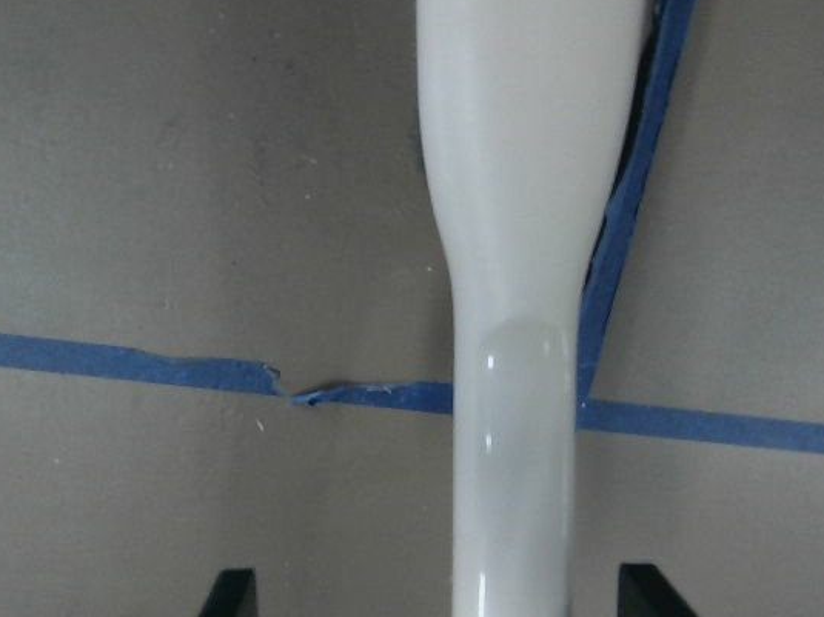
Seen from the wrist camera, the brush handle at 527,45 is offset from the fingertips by 1.2 cm to the right.
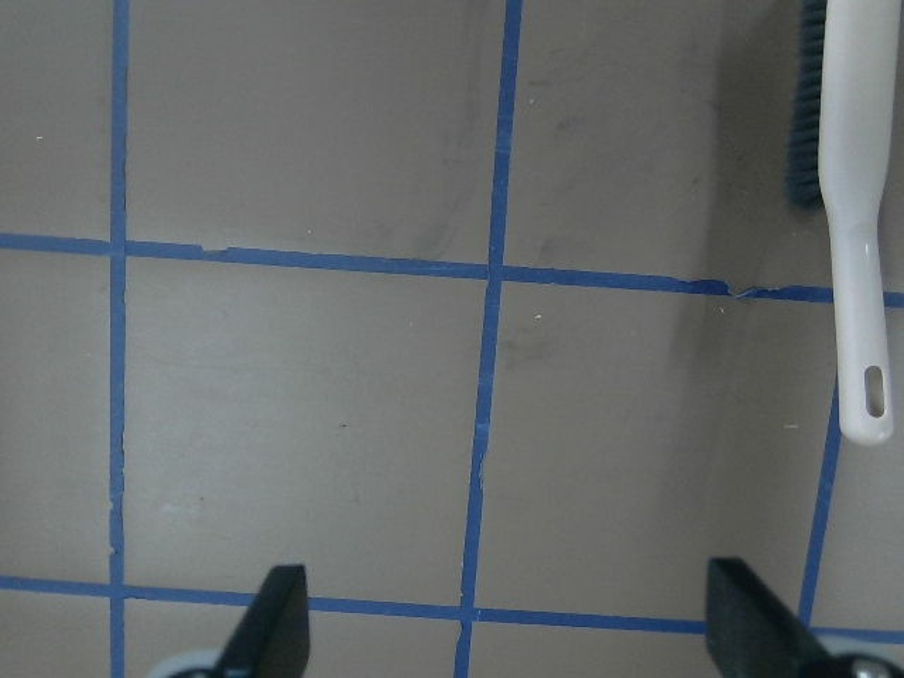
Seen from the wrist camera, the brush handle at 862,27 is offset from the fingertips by 21.0 cm to the right.
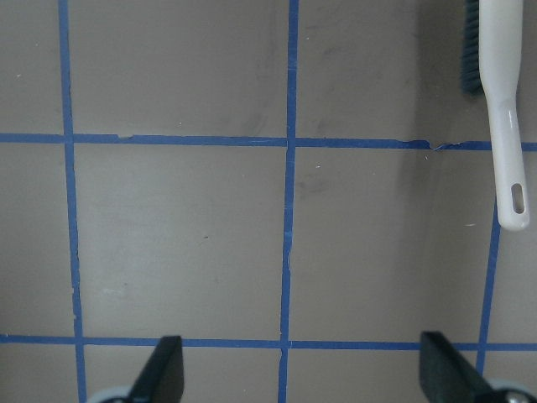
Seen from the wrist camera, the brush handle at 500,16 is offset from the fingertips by 20.1 cm to the right.
